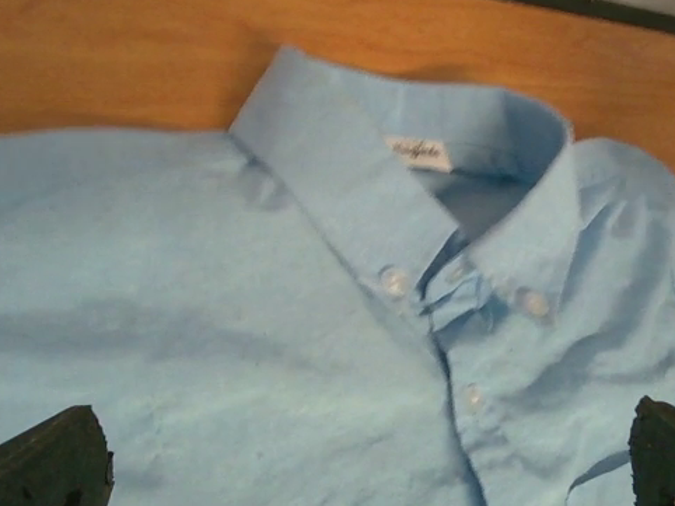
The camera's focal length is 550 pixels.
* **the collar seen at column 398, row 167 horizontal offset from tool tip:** right 1.3 centimeters
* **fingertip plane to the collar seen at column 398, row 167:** 14.6 centimeters
